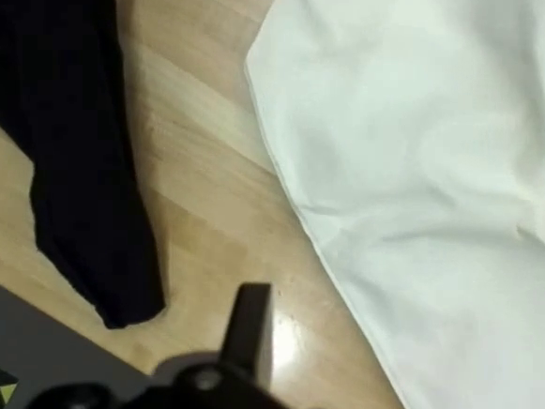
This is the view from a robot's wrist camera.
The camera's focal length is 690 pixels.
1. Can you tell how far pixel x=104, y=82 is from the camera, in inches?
Its depth is about 16.4 in.
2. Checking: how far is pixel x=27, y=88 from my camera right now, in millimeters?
Somewhere near 417 mm.
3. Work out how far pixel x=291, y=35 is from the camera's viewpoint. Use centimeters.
Its depth is about 41.8 cm.
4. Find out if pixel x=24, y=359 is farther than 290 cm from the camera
No
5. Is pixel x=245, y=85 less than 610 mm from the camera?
Yes
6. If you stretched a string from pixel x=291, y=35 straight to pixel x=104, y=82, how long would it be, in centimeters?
Around 11.3 cm, point to point.
